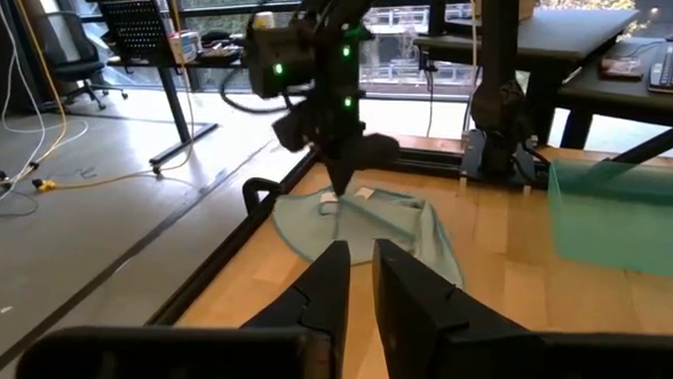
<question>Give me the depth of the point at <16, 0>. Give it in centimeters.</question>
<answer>378.6 cm</answer>
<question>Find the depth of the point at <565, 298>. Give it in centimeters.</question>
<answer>46.8 cm</answer>
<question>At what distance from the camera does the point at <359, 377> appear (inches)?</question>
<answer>15.6 in</answer>
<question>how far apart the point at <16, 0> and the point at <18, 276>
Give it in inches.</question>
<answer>135.3 in</answer>
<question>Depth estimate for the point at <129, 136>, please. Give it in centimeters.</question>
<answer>366.4 cm</answer>
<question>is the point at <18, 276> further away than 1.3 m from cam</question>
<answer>yes</answer>
